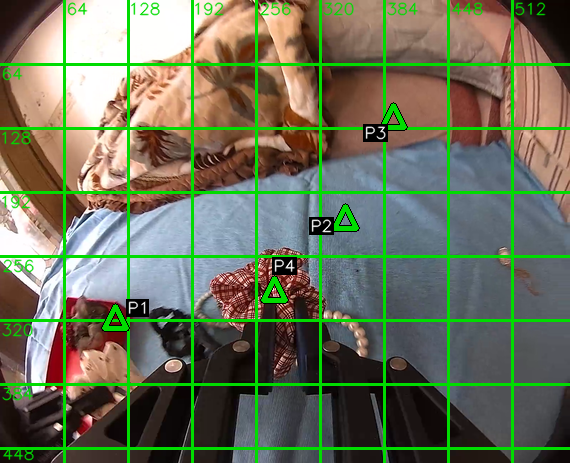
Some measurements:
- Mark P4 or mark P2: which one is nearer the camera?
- mark P4
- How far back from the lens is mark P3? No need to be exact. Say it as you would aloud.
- two hundred ninety-five millimetres
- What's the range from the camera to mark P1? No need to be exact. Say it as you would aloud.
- two hundred thirty millimetres
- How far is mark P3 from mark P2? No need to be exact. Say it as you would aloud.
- two hundred twenty-four millimetres
